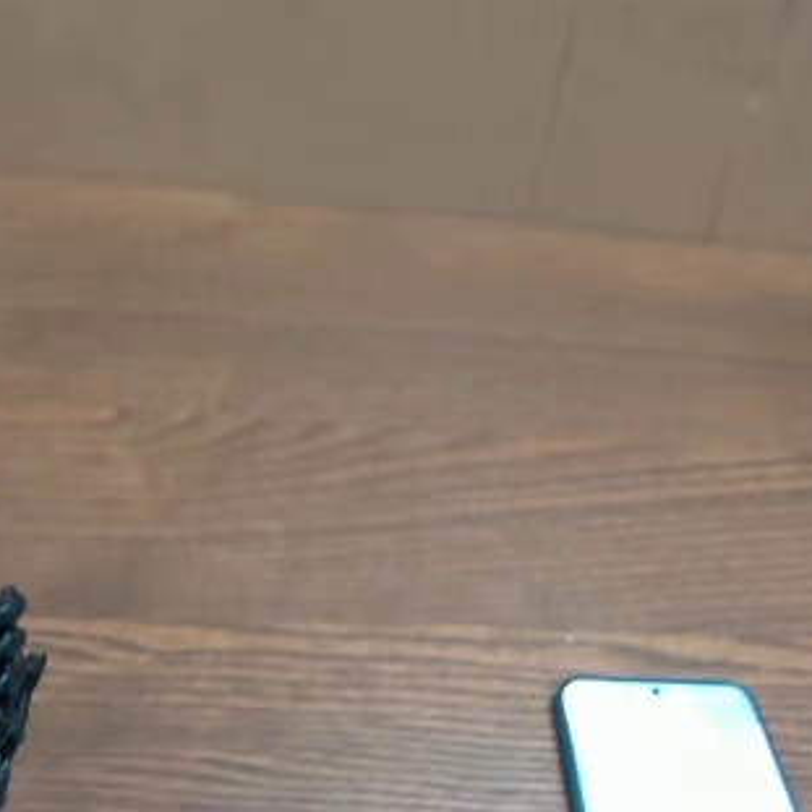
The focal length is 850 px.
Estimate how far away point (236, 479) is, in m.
0.385
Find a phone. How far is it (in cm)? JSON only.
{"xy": [667, 737], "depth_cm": 30.1}
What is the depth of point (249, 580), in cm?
33.9
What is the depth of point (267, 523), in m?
0.365
